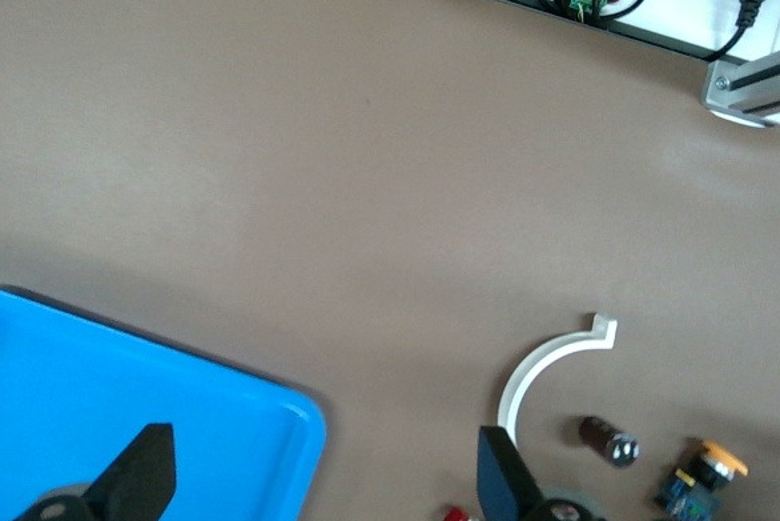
What's the distance from the claw tips to the blue tray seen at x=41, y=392? Report lengths in cm. Round it. Answer: 38cm away.
